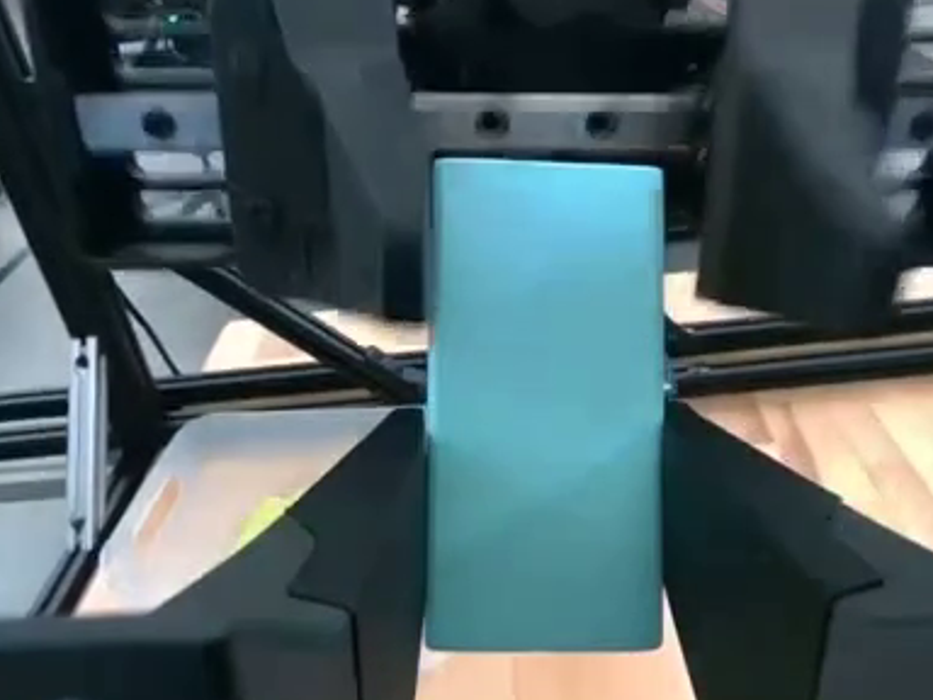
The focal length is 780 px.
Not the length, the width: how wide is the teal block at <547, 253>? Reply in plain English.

Around 2.8 cm, I'd say.

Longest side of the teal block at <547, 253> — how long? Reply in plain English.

5.8 cm end to end.

